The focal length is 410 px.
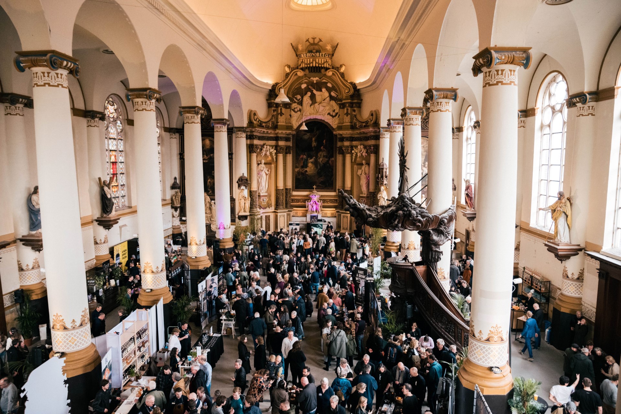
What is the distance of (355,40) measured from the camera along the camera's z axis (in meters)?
22.0

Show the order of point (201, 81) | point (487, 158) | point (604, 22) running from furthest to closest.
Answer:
point (201, 81) > point (604, 22) > point (487, 158)

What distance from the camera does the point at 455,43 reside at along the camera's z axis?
10.0 meters

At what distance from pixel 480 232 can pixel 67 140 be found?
7.46 meters

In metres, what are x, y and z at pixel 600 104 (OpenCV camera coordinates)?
(7.06, -2.48, 9.92)

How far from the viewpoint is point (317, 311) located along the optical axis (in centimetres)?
1267

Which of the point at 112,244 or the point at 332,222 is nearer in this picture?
the point at 112,244

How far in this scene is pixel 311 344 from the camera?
35.0 ft

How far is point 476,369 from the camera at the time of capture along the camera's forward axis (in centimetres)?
685

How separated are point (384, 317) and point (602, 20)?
8812 millimetres

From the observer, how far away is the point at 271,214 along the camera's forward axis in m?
24.2

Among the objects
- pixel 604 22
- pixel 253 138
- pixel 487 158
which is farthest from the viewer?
pixel 253 138

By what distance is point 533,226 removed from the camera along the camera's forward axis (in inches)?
535

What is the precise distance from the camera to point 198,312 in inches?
455

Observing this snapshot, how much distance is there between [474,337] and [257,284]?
7910 mm

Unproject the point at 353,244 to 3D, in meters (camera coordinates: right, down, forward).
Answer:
(1.83, 1.60, 17.31)

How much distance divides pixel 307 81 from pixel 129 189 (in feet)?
37.3

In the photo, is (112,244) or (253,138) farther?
(253,138)

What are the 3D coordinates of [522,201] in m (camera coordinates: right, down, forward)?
(7.37, -0.17, 14.16)

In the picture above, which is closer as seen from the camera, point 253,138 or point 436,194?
point 436,194

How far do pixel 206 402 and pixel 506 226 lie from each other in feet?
18.7

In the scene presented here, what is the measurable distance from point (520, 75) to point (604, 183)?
5.38 meters

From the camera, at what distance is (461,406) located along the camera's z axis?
6832 millimetres
